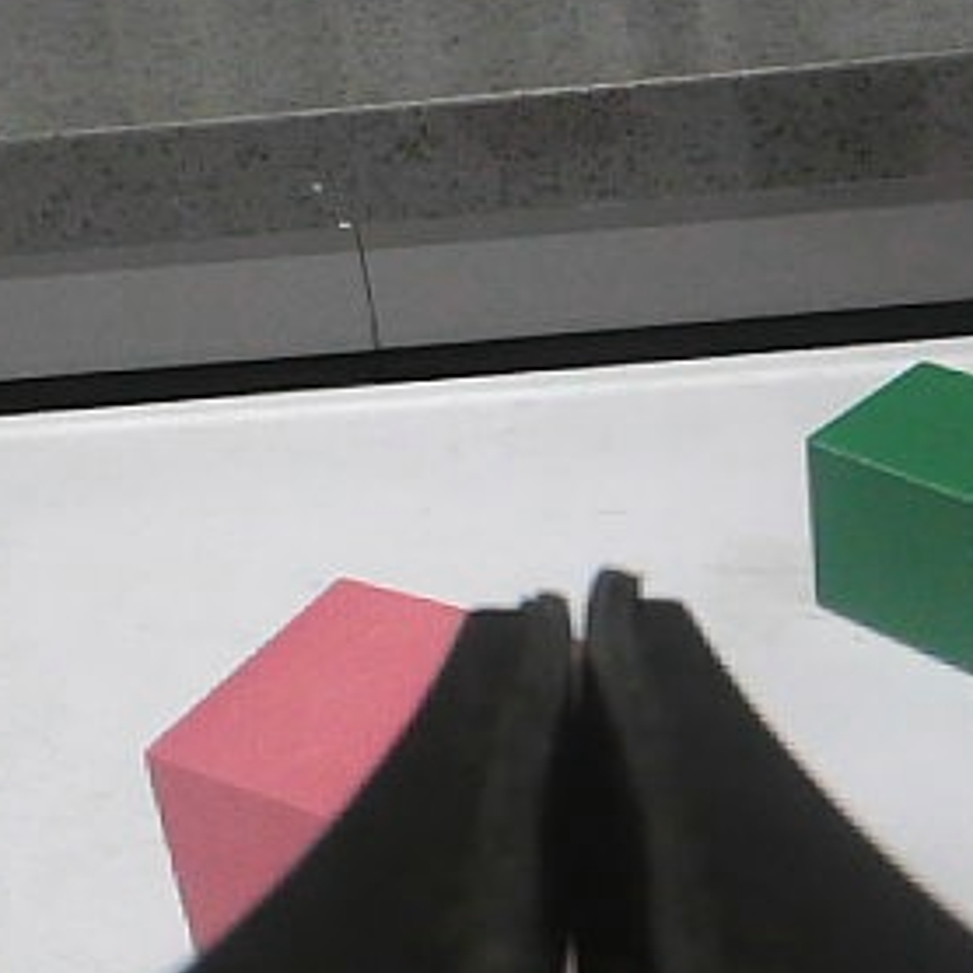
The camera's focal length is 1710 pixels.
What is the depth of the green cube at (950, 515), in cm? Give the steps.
Real size ≈ 7.0 cm
Endpoints: (950, 372), (950, 659)
Apparent size = 659 − 372 = 287 px
Distance = focal length × real size / apparent size = 1710 × 7.0 / 287 = 41.7 cm
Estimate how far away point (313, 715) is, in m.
0.319
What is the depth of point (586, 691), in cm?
11.4
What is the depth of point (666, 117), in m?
0.521
